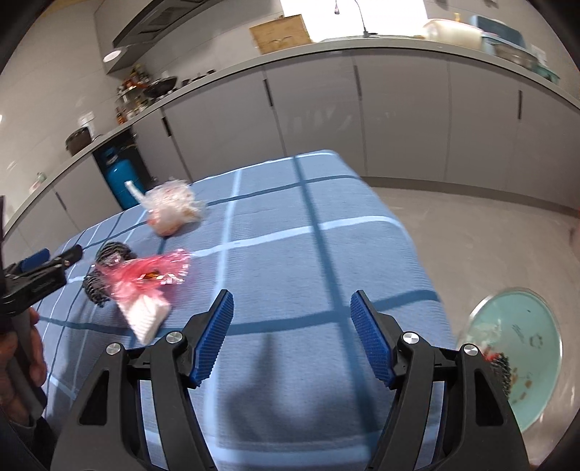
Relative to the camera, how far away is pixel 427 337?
4.95 inches

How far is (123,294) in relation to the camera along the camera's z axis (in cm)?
19.1

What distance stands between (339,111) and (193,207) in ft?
2.90

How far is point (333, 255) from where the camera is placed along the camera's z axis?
0.20 meters

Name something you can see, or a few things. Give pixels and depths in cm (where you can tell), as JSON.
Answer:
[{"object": "teal bin", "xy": [522, 348]}, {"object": "clear bag", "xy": [172, 210]}, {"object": "red wrapper", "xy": [145, 279], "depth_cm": 19.2}]

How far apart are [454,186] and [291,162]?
39.46 inches

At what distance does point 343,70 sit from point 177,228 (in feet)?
3.02

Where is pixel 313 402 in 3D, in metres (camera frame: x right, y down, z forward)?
(0.015, 0.104, 0.114)

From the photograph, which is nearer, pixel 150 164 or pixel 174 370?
pixel 174 370

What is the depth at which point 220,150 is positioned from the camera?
1.26m

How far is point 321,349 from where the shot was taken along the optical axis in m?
0.14

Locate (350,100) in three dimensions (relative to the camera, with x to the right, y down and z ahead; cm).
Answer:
(26.5, -61.2, 83.1)

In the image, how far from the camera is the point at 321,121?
955mm

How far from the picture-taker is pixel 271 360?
14.4cm

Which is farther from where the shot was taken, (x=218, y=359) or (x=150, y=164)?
(x=150, y=164)

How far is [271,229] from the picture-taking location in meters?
0.25

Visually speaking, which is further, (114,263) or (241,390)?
(114,263)

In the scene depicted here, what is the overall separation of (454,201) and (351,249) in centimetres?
106.3
